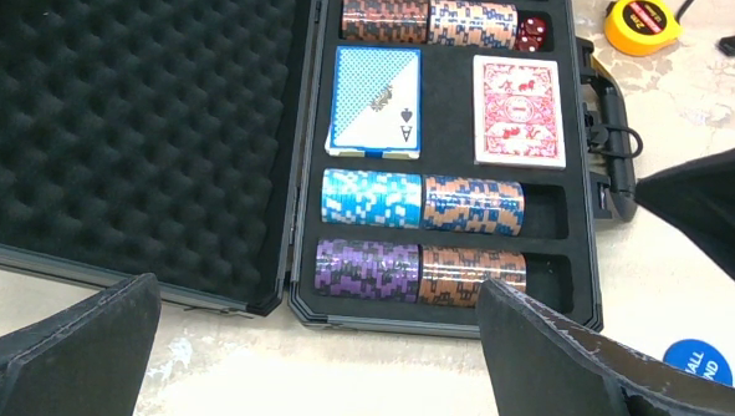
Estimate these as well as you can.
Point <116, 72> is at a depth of 31.5 centimetres.
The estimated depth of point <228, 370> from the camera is 38.6 centimetres.
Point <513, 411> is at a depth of 12.0 centimetres.
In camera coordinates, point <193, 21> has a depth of 36.6 centimetres.
